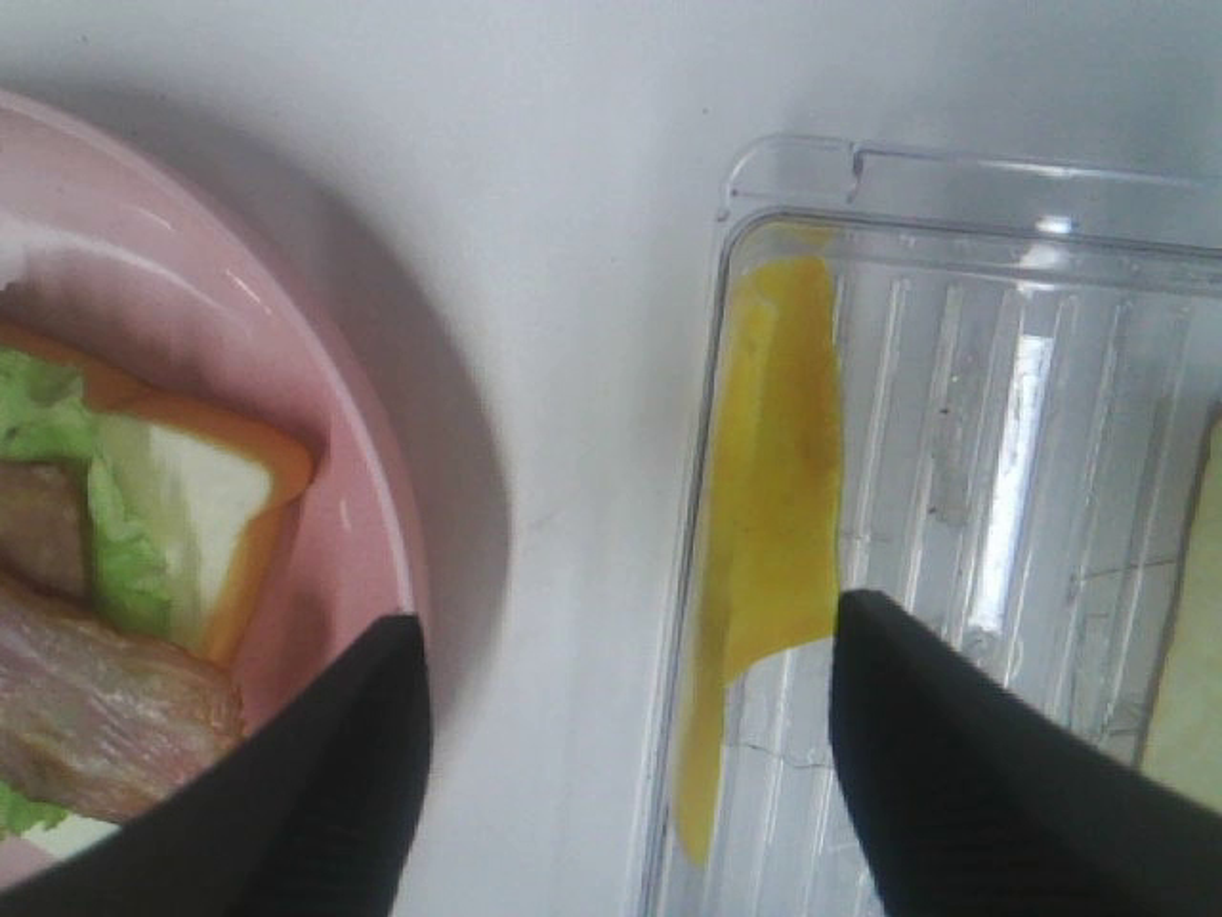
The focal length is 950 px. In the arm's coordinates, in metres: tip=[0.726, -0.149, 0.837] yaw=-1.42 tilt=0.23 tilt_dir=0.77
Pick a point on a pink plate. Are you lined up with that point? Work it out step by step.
Pink plate: pixel (146, 277)
Spot straight below the gripper: (657, 503)
Offset right in the picture ≈ -0.106 m
Offset up in the picture ≈ 0.045 m
Picture right, in the arm's axes = (cos(yaw), sin(yaw)) = (cos(-1.42), sin(-1.42)) = (0.150, -0.989)
Picture up, in the arm's axes = (-sin(yaw), cos(yaw)) = (0.989, 0.150)
Move = offset right × picture right + offset up × picture up = -0.106 × (0.150, -0.989) + 0.045 × (0.989, 0.150) = (0.029, 0.112) m
Goal = tip + move = (0.726, -0.149) + (0.029, 0.112) = (0.755, -0.037) m
Distance to move = √(0.029² + 0.112²) = 0.116 m
Lined up (within 0.02 m)? 0.116 ≥ 0.02, so no
